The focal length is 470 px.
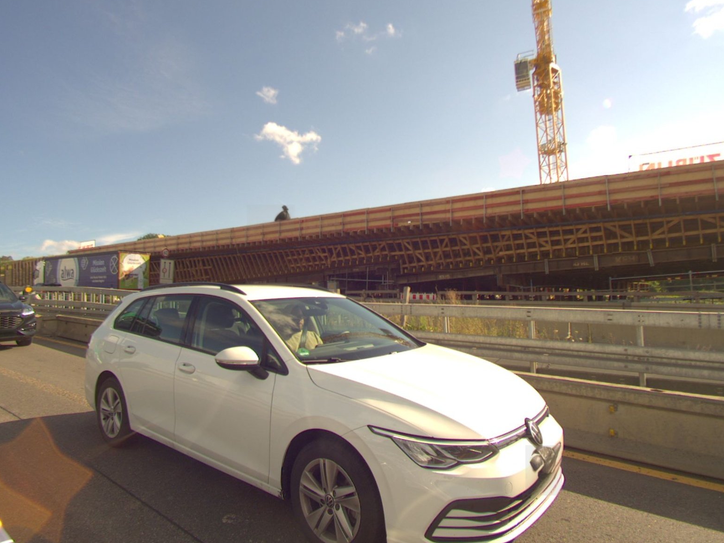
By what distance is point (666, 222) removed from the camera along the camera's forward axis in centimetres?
2115

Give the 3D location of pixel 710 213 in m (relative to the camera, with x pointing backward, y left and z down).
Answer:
(-20.26, -14.46, -2.34)

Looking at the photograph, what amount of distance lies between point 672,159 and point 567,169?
31.8 metres

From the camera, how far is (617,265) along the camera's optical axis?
888 inches

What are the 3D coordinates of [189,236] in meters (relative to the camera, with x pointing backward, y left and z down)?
(-38.10, 14.40, -2.83)

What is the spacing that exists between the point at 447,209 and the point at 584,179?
6.53m

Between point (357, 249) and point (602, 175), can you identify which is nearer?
point (602, 175)

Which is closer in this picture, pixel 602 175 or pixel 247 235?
pixel 602 175

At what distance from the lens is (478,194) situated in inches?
947

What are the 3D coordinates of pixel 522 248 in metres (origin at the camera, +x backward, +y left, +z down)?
(-26.53, -8.92, -1.27)

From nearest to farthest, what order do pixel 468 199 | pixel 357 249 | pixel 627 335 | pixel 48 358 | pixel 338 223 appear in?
pixel 48 358, pixel 627 335, pixel 468 199, pixel 338 223, pixel 357 249

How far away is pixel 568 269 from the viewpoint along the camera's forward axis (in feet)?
77.9

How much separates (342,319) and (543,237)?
24815mm

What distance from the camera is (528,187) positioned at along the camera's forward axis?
22655 mm

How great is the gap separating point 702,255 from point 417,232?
1290 cm

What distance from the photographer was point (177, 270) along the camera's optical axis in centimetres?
4630

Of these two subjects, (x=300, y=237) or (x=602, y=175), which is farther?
(x=300, y=237)

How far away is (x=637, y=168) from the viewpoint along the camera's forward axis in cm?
2026

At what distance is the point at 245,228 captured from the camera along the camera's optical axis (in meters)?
34.2

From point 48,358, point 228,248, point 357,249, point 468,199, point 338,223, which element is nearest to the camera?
point 48,358

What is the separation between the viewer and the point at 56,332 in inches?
512

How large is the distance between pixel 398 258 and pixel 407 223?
3.53m

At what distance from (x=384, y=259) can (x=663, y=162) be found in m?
15.5
